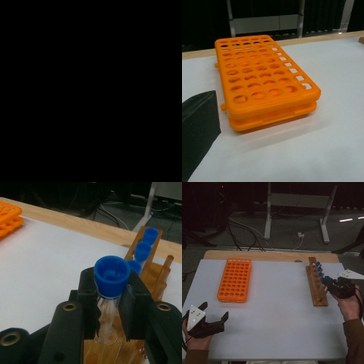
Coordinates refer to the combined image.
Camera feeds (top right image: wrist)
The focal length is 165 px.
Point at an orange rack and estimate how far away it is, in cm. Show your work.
Position in the image: (264, 85)
Edge pixels: (222, 86), (309, 77)
Span in pixels = sqrt((309 - 222)**2 + (86 - 77)**2) = 87 px
Physical span ~ 12.5 cm
Depth = focal length * physical span / span in pixels = 165 * 12.5 / 87 = 23.7 cm
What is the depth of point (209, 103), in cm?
7.9
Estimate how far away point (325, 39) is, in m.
0.584
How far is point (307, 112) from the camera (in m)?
0.238
